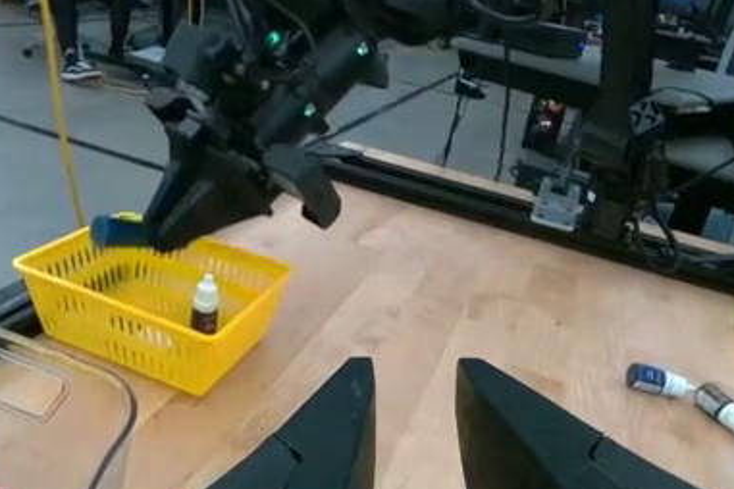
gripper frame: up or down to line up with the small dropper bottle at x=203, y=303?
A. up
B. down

B. down

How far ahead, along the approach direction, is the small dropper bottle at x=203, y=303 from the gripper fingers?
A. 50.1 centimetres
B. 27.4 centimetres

B. 27.4 centimetres

